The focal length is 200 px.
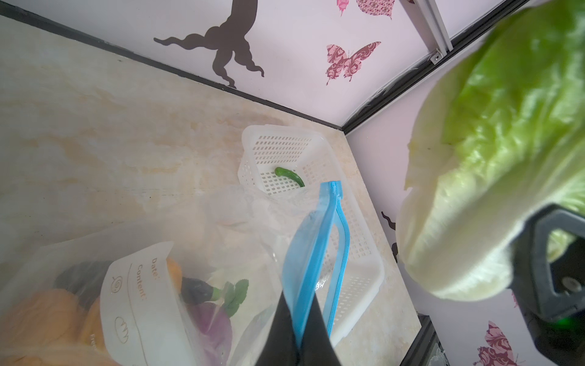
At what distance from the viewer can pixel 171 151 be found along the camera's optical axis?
35.8 centimetres

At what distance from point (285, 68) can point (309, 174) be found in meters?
0.288

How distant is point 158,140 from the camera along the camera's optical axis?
0.351 metres

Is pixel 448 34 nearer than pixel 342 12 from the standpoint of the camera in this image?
No

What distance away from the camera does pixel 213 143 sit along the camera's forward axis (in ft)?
1.388

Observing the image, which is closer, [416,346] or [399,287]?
[416,346]

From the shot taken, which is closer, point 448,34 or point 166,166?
point 166,166

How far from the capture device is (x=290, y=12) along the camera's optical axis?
0.453 metres

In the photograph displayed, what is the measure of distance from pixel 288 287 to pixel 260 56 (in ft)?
1.809

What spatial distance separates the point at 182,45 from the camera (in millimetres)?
432

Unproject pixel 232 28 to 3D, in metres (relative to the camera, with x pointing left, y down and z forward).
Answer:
(0.138, -0.296, 0.441)

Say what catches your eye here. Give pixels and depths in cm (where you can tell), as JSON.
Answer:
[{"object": "zip-top bag", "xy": [241, 215]}, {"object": "basket", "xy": [278, 131], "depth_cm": 41.1}, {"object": "zipper", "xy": [311, 253]}]

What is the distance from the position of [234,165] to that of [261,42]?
287 millimetres

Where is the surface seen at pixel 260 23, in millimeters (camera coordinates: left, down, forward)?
(77, -313, 453)

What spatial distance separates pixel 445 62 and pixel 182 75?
2.632ft

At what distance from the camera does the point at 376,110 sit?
2.761 feet

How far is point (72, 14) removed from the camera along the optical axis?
1.094 ft

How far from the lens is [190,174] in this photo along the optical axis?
0.363 m
